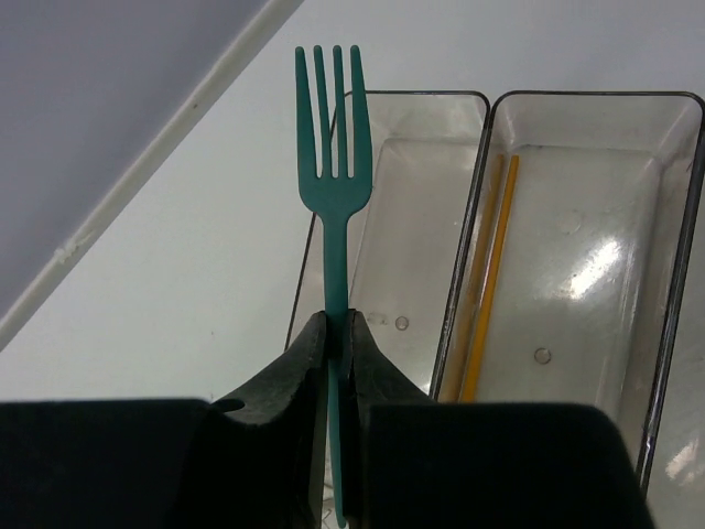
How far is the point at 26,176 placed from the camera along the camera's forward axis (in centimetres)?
34.6

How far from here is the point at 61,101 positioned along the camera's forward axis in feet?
1.035

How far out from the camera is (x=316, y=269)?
0.285 meters

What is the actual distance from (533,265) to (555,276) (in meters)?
0.012

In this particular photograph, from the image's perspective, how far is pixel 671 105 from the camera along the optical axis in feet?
0.551

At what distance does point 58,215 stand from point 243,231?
0.204 m

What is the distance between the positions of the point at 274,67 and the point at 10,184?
0.757ft

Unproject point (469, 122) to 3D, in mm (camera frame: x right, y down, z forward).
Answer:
(59, -74, 221)

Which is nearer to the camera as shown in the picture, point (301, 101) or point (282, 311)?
point (301, 101)

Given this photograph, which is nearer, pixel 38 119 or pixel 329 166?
pixel 329 166

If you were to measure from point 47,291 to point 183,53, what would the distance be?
0.858 feet

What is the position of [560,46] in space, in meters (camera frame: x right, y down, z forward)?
(0.116, -0.124, 0.242)

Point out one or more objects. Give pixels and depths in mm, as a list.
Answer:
- orange utensil (492, 274): 238 mm
- teal fork (329, 187): 134 mm

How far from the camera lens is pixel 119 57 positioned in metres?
0.315

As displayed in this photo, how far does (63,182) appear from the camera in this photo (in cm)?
36.8

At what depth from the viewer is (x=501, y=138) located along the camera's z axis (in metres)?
0.220

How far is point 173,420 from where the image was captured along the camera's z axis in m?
0.033

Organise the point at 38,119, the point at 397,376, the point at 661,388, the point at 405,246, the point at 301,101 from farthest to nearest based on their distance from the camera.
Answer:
the point at 38,119 > the point at 405,246 > the point at 661,388 > the point at 301,101 > the point at 397,376
